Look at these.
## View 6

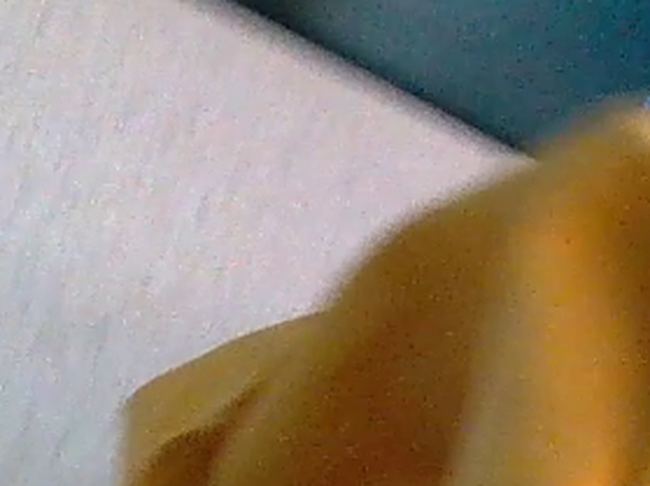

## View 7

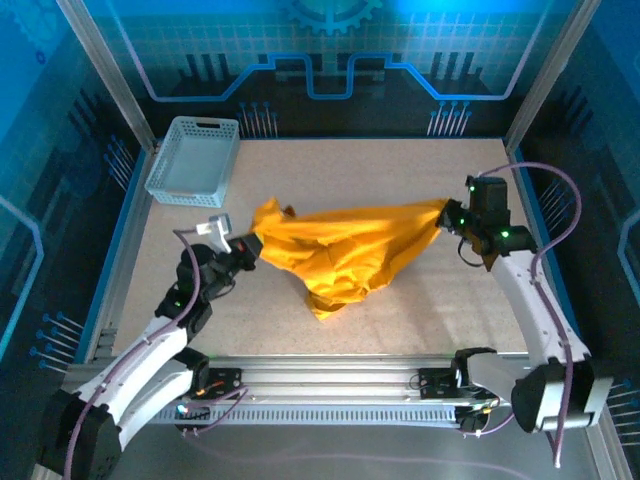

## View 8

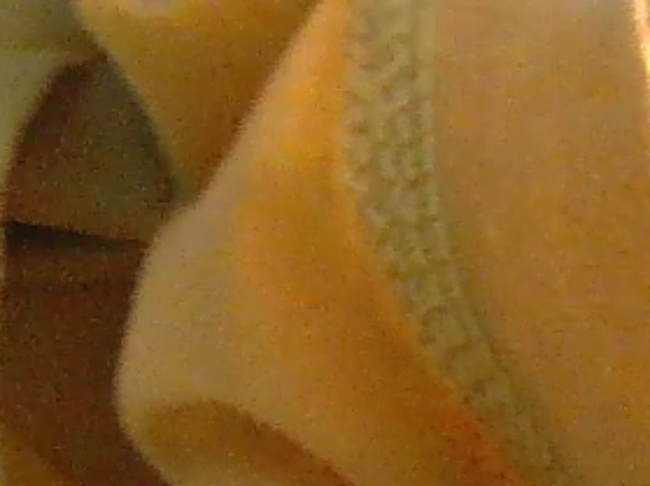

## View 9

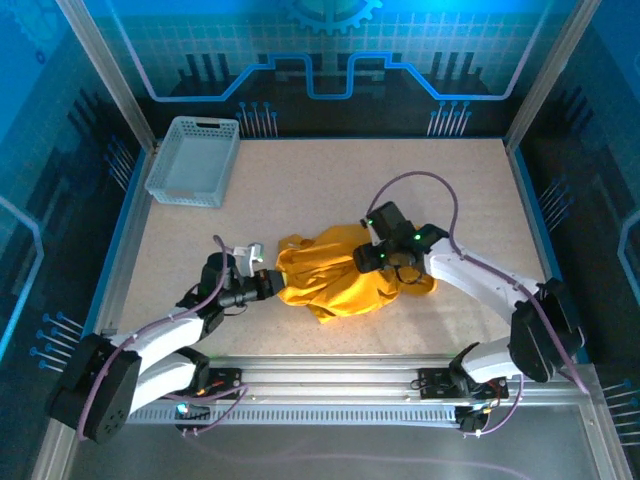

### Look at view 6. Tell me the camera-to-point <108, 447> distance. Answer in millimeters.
It's 322 mm away.

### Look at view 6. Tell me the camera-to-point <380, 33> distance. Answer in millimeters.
Roughly 637 mm from the viewpoint.

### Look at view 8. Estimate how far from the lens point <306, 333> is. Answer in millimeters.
Around 65 mm.

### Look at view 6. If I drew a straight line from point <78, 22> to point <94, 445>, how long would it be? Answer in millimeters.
241 mm

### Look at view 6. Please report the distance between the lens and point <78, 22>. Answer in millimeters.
Close to 480 mm.

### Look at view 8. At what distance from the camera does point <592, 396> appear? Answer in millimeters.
Approximately 55 mm.

